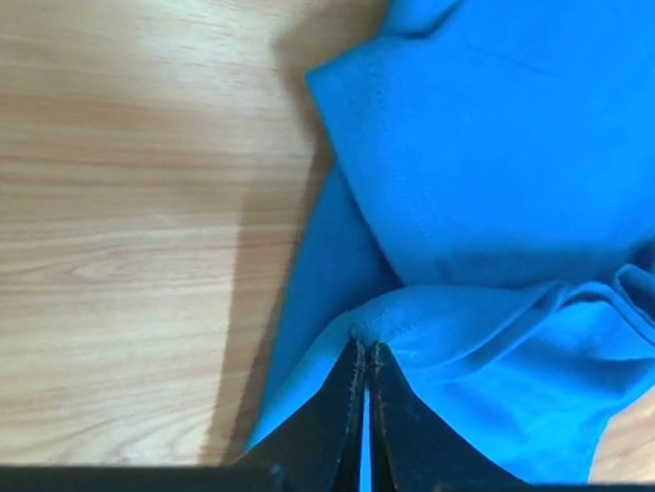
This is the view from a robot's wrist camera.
(1) How far into the scene is the blue cloth at (562,128), counting from the camera? A rough figure will do. Write numbers in words.
Solution: nineteen centimetres
(2) How far does the blue cloth at (562,128) sit from pixel (78,213)? A rough figure will do. Write numbers in words.
Solution: fifteen centimetres
(3) Between pixel (575,183) and pixel (315,173), what's the distance? A rough figure will do. Write numbers in words.
Solution: ten centimetres
(4) Please report the distance between the lens and pixel (624,393). A rough figure will do. Write numbers in words.
Solution: twenty-five centimetres
(5) Find the distance between pixel (78,213) and the camera. A rough figure will do. Write numbers in words.
Solution: fourteen centimetres
(6) Depth estimate for pixel (405,320), please. A rough figure will do. Write numbers in words.
Solution: seventeen centimetres
(7) Which is more close to camera, pixel (22,185) or pixel (575,183)?
Solution: pixel (22,185)
(8) What's the length of the vector from pixel (3,286) to pixel (405,320)? A rough figure will do. Write numbers in words.
Solution: ten centimetres
